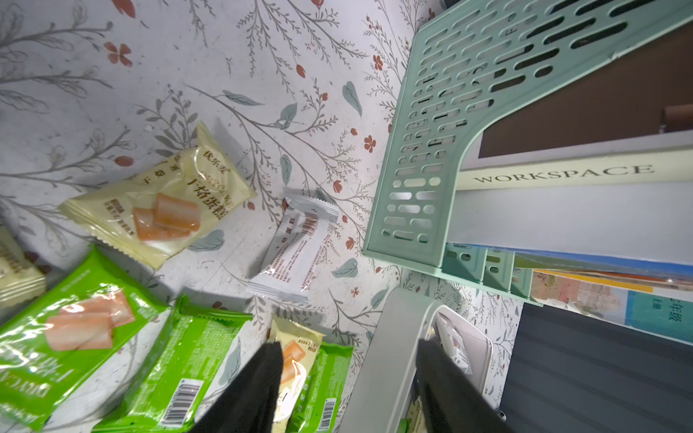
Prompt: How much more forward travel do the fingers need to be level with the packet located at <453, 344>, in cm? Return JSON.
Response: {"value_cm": 16}

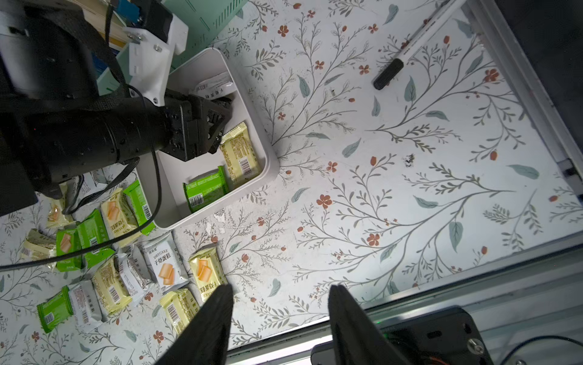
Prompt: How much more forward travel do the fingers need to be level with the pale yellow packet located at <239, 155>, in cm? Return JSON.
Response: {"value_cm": 22}

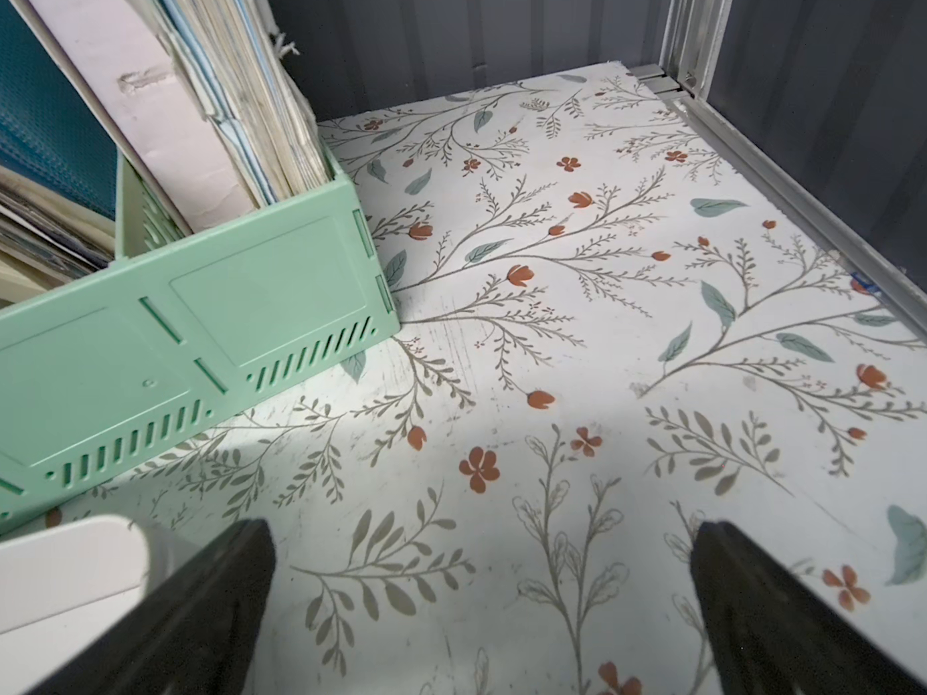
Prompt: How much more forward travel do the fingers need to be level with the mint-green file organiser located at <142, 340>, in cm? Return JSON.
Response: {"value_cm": 8}

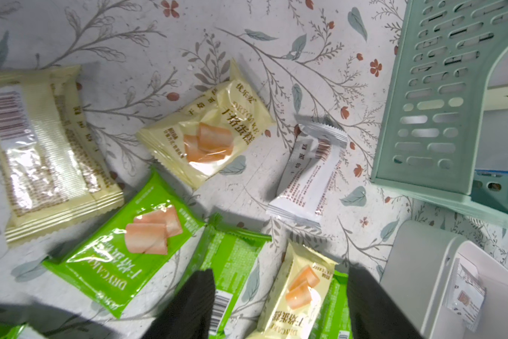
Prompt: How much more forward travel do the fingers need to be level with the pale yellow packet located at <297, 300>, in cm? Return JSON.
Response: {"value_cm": 6}

